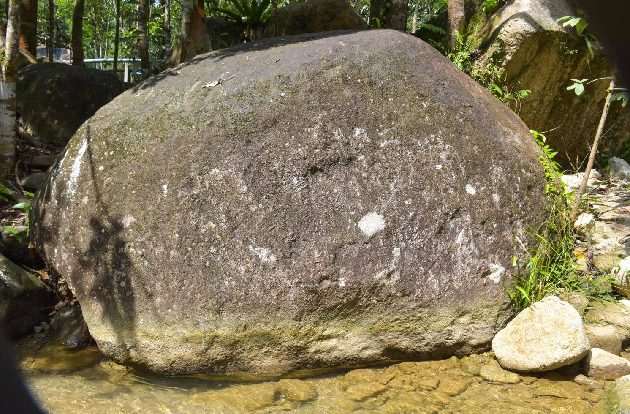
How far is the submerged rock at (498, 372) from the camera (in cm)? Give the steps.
Edge pixels: (484, 364), (515, 383)
True size: about 23.8 cm
Size in pixels = sqrt((515 - 484)^2 + (383 - 364)^2) = 36 px
Focal length: about 470 px
Depth = focal length * true size / size in pixels = 470 * 23.8 / 36 = 310.7 cm
